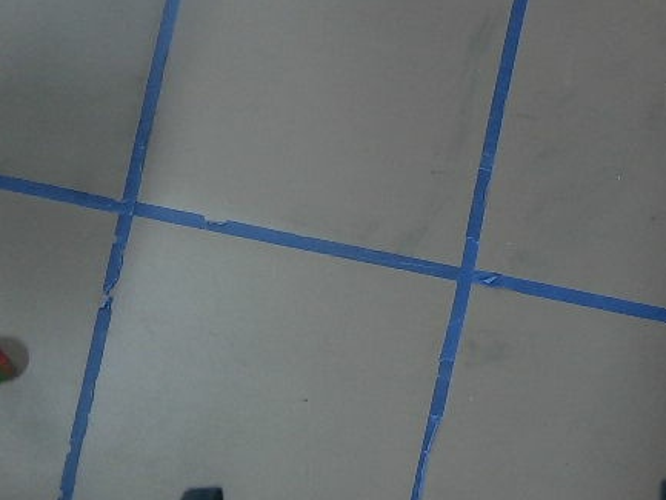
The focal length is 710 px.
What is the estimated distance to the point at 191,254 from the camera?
1.682 feet

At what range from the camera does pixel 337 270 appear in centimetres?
50.7

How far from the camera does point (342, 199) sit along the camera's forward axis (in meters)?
0.507

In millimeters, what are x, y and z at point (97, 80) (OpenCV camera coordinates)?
(-166, -120, 517)

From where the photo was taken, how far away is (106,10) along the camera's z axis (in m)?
0.517

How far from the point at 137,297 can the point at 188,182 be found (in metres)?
0.089

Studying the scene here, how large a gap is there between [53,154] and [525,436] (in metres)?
0.388

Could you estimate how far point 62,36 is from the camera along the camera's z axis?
519 mm

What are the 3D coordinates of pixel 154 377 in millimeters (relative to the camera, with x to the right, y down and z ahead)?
(-125, 90, 514)

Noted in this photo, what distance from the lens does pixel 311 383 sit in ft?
1.664

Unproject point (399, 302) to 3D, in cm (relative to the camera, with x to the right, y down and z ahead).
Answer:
(4.7, 3.7, 50.4)

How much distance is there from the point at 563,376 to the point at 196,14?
1.199ft

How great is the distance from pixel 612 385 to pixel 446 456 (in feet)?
0.420

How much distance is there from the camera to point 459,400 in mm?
501

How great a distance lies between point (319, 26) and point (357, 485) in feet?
1.068

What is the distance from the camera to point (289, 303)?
1.668 feet

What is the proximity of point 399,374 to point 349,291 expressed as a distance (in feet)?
0.224

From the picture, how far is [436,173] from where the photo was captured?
1.649ft
